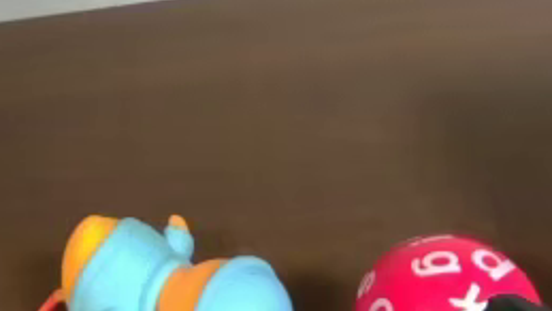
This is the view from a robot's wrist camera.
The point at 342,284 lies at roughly 32.9 cm from the camera.
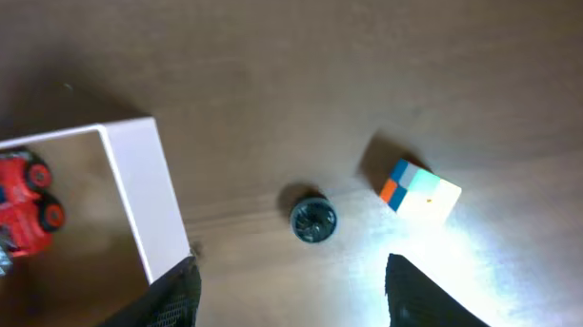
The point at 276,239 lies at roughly 35.5 cm from the camera.
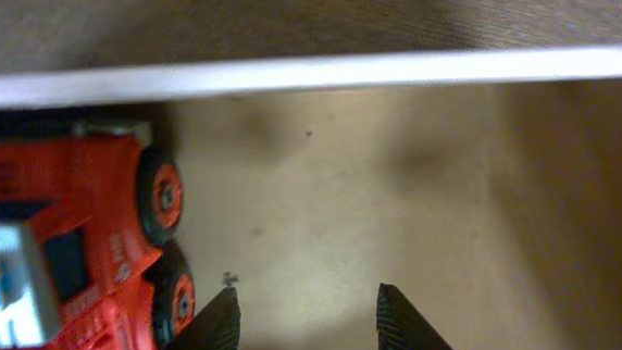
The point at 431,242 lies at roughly 14.8 cm from the camera.
